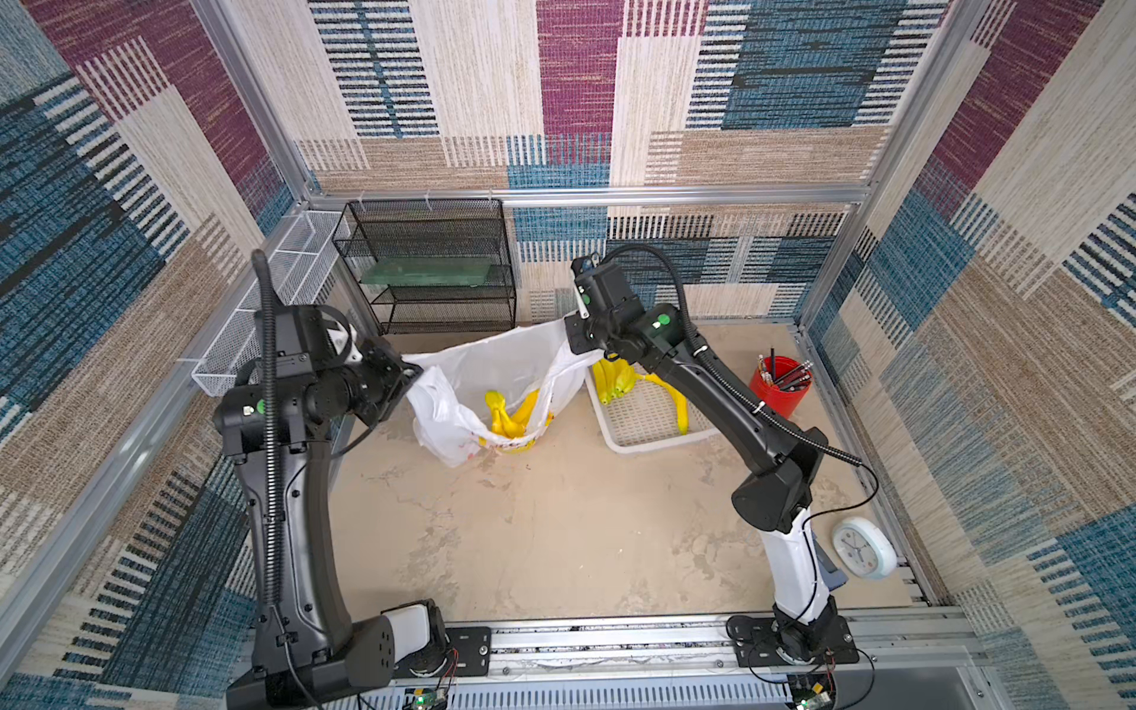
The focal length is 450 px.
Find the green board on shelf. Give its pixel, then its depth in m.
(384, 271), 1.005 m
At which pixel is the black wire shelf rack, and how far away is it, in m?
(449, 260), 1.101 m
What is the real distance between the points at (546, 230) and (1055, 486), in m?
0.978
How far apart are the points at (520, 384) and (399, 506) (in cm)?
35.6
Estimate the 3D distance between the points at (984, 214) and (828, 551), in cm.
63.0
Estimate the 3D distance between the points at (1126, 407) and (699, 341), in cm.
51.6
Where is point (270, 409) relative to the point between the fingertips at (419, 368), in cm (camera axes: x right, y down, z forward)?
-3.9, 3.5, -26.4
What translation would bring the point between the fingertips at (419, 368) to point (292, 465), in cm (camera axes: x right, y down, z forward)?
-1.5, 8.2, -27.2
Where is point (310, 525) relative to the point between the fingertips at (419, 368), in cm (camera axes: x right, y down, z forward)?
-0.3, 13.5, -26.7
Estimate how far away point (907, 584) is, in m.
0.834
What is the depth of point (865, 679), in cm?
72.0
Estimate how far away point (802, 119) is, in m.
0.863
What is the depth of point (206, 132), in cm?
70.6
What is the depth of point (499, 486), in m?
0.945
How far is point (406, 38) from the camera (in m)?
0.742
